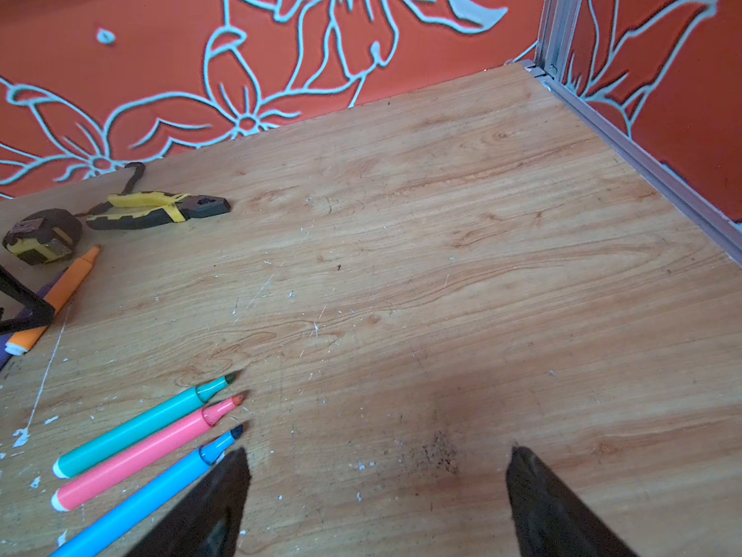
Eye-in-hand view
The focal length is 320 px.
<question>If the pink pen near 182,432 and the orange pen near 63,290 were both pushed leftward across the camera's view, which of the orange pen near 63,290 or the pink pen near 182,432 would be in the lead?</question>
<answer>The orange pen</answer>
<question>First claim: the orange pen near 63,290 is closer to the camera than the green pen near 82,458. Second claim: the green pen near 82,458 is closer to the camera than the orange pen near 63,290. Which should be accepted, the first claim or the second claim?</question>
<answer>The second claim</answer>
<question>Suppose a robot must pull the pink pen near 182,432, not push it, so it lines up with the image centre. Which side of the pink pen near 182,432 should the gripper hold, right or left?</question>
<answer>Right</answer>
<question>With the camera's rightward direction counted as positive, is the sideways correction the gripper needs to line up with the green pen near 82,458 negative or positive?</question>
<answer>Negative</answer>
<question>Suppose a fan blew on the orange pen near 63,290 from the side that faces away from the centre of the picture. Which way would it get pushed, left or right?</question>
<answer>Right</answer>
